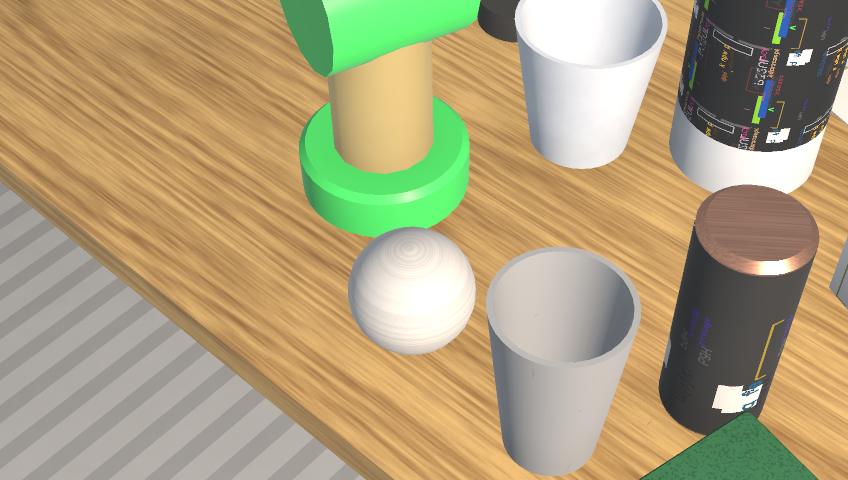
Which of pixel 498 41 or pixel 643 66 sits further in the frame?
pixel 498 41

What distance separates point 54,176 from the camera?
74.0 cm

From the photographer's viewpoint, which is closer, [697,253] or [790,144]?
[697,253]

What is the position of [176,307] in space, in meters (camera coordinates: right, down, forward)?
(-0.138, 0.038, 0.678)

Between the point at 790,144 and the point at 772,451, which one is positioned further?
the point at 790,144

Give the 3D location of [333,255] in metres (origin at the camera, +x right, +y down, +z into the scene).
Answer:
(-0.052, 0.009, 0.693)

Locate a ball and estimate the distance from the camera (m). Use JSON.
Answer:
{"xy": [411, 290], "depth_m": 0.599}

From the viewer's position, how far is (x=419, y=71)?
25.36 inches

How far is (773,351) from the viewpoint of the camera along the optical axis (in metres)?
0.56

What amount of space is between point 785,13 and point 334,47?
229 mm

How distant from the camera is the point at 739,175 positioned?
70.3 centimetres

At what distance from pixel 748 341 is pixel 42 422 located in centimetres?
115.5

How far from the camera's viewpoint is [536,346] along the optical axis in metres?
0.59

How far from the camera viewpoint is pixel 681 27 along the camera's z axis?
0.82 m

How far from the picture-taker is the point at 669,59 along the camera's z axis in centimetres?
80.1

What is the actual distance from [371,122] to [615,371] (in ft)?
0.69

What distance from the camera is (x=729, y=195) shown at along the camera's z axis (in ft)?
1.76

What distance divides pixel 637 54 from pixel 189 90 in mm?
288
